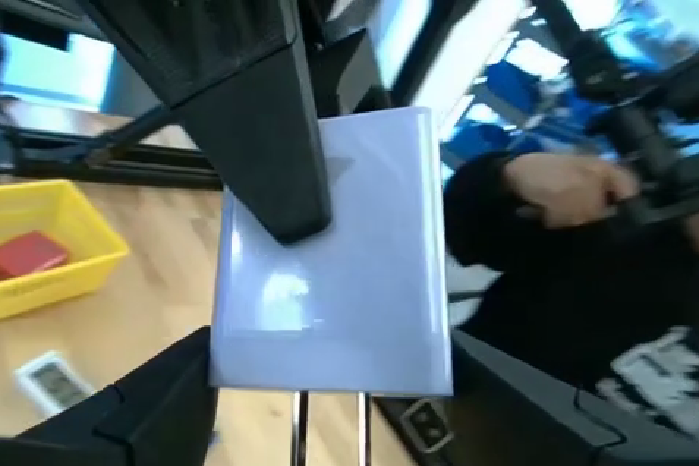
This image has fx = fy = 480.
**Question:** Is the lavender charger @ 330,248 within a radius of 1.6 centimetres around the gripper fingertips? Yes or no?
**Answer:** No.

